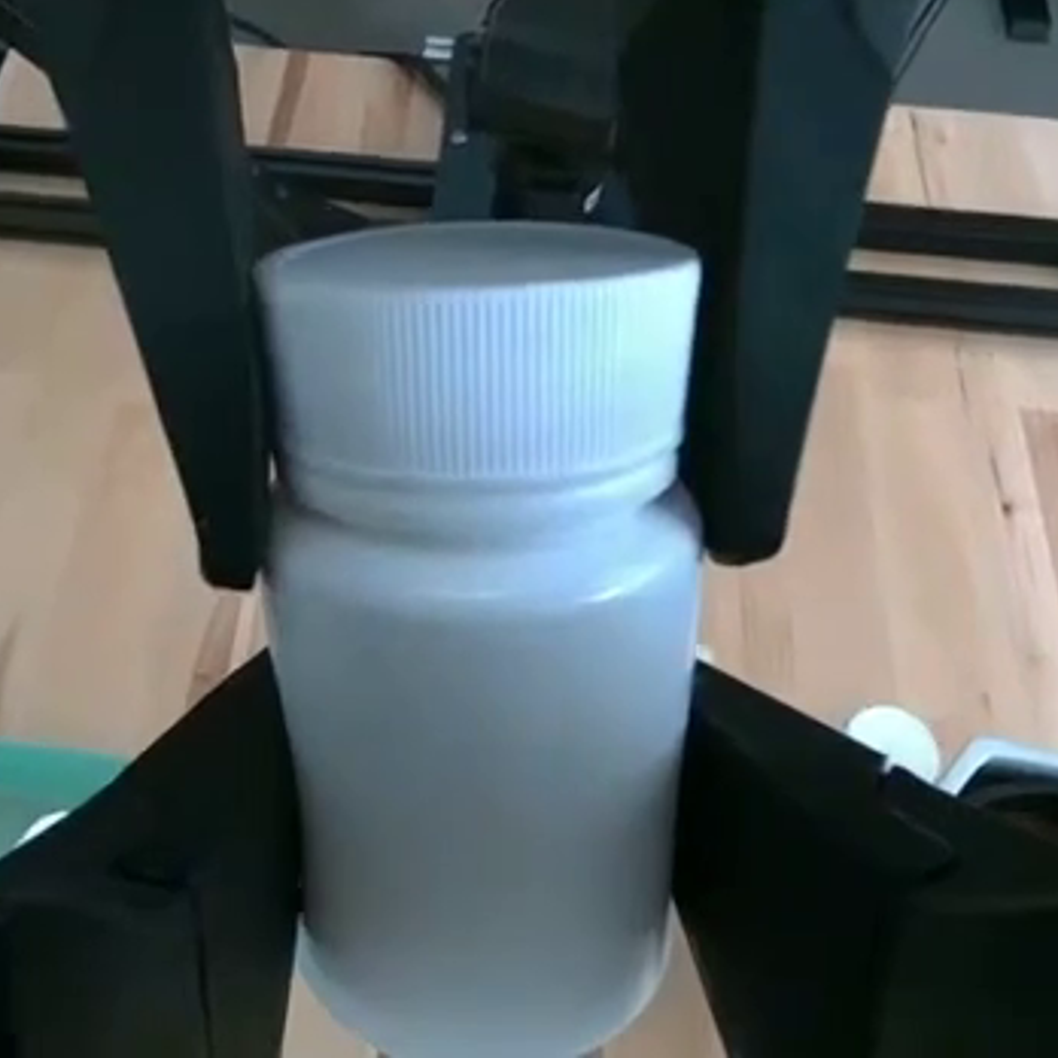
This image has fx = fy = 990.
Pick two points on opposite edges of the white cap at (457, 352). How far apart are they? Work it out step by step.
True size ≈ 3.1 cm
Edge pixels: (272, 352), (688, 352)
Apparent size = 688 − 272 = 416 px
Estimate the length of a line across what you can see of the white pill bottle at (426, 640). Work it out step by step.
True size ≈ 3.4 cm
Edge pixels: (273, 642), (695, 637)
Apparent size = √((695 − 273)² + (642 − 637)²) = 422 px
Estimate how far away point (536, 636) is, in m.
0.072
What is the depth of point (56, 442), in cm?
51.6
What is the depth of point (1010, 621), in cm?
47.4
